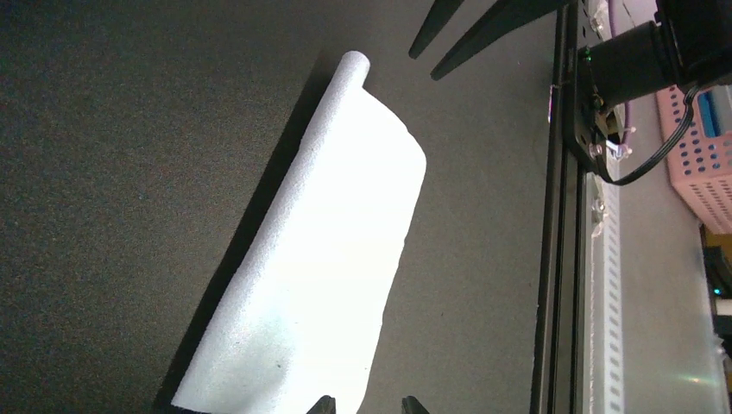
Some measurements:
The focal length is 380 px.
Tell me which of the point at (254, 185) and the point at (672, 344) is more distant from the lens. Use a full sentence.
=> Ranking the point at (254, 185) and the point at (672, 344) by depth, the farther comes out as the point at (672, 344).
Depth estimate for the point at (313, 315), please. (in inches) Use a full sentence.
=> Along the camera's viewing axis, the point at (313, 315) is 5.1 inches out.
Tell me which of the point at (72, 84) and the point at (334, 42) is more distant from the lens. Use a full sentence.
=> Of the point at (72, 84) and the point at (334, 42), the camera is farther from the point at (334, 42).
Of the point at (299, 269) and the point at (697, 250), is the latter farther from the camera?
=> Yes.
